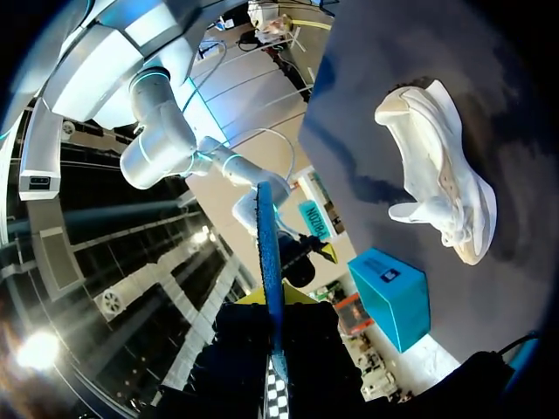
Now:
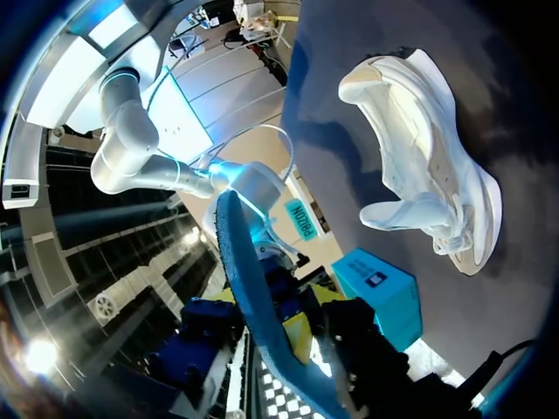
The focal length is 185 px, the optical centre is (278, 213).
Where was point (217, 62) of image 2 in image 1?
[233, 64]
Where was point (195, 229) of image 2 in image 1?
[204, 228]
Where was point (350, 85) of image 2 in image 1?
[385, 113]
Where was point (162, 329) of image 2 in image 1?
[166, 326]
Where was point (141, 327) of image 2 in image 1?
[147, 323]
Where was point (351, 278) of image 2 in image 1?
[367, 274]
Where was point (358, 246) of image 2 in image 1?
[372, 246]
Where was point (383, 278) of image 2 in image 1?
[397, 274]
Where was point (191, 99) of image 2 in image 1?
[208, 100]
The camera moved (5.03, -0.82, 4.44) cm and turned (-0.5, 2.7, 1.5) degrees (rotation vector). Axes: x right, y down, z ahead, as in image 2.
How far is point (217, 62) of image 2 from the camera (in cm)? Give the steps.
In image 1: (233, 64)
Lens distortion: too large to triangulate
Depth ≈ 178.4 cm
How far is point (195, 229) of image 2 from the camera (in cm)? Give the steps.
In image 1: (204, 228)
Lens distortion: too large to triangulate
Depth ≈ 671.4 cm
